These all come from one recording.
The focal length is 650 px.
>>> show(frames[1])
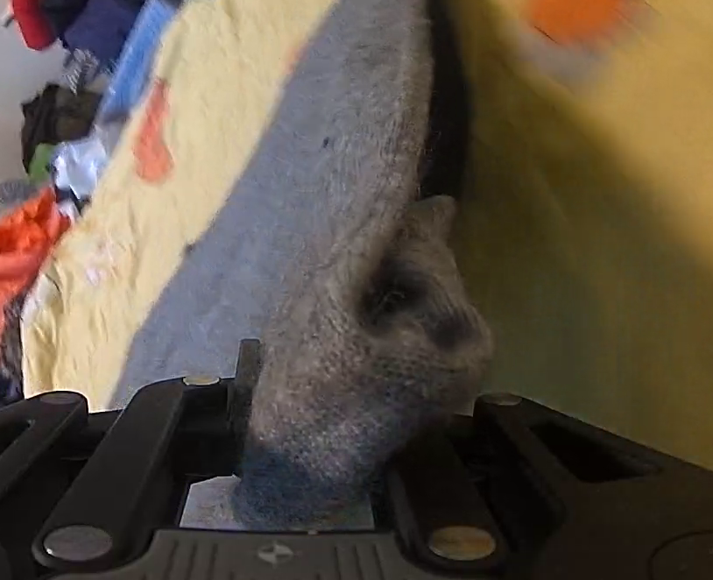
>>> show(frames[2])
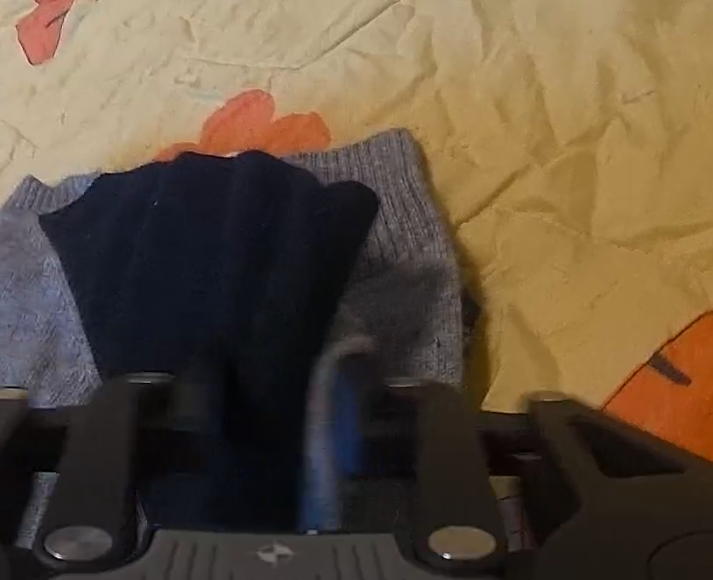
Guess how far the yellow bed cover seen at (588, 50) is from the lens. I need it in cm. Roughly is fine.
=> 21
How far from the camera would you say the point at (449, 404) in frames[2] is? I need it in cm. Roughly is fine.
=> 10
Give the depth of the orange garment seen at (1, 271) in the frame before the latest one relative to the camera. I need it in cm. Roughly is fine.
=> 102
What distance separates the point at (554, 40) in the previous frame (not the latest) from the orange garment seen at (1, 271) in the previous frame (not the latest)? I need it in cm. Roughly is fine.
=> 108
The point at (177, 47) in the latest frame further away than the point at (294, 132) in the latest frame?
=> yes
